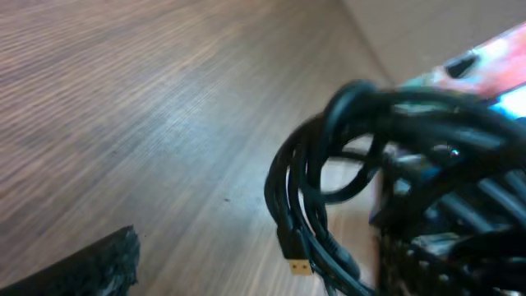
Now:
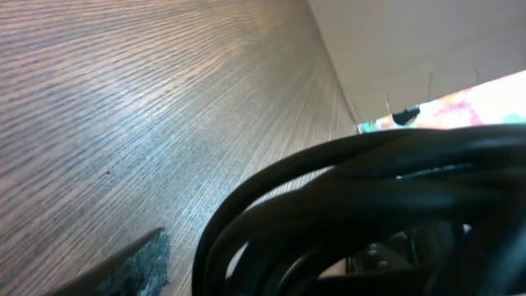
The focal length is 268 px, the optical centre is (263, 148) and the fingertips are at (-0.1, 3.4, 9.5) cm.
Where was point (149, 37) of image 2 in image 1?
[139, 40]
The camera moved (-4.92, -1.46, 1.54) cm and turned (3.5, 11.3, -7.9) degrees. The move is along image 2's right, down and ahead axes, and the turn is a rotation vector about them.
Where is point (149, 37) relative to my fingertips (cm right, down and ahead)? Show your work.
Same point in image 1: (139, 40)
Lens distortion: small
With the camera's turn undone = (139, 40) rotated by (-3.5, -11.3, 7.9) degrees = (89, 26)
Shift in x = 89 - 149 = -60 px
Pixels from centre = 89 - 263 = -174 px
Depth = (focal length × move right - pixels from centre × move ahead) / shift = (268 × (-4.92) - (-174) × 1.54) / (-60) = (-1318.56 - (-267.96)) / (-60) = -1050.6 / (-60) = 17.5 cm
Right of the camera ≈ -7.6 cm
Down from the camera ≈ -7.4 cm
Offset = (right, down, depth) - fingertips = (-7.6, -7.4, 17.5) - (-0.1, 3.4, 9.5) = (-7.5, -10.8, 8.0) cm
Between the fingers? no
